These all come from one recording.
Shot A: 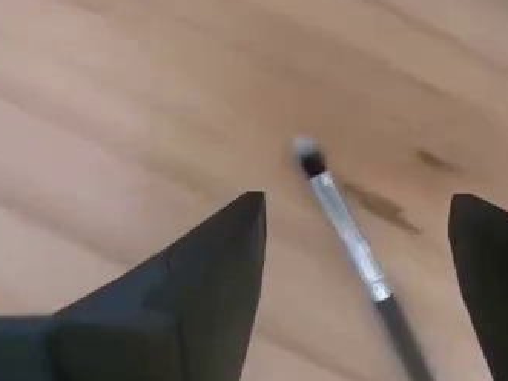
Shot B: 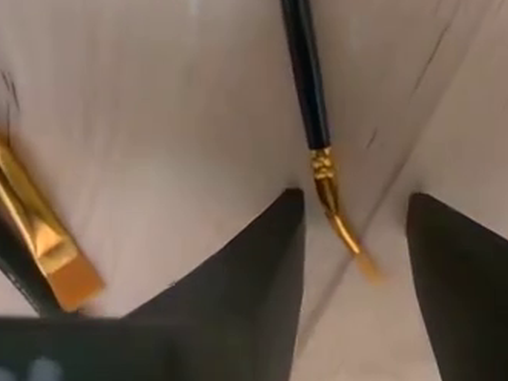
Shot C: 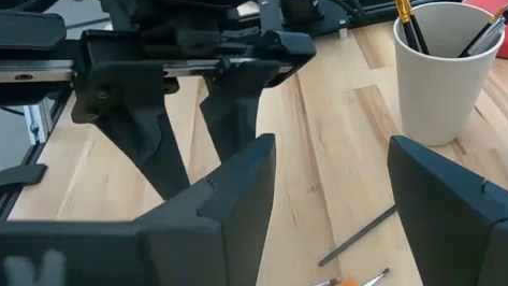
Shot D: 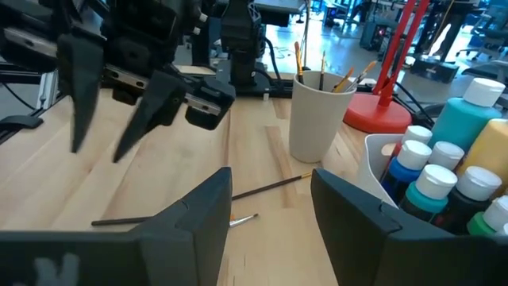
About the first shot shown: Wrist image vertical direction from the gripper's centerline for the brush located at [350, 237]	down
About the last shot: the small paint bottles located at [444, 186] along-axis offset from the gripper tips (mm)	104
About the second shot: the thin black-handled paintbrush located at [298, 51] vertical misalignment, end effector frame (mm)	41 up
